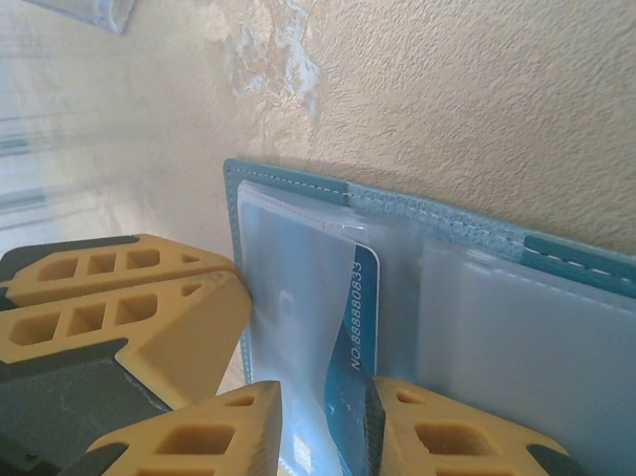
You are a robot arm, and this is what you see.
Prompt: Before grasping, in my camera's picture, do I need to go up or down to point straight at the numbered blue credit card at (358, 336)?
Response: Shift up, then it points at the numbered blue credit card at (358, 336).

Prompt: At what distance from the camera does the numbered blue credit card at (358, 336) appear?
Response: Depth: 93 millimeters.

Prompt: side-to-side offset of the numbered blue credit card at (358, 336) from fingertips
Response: From here, 7 millimeters to the right.

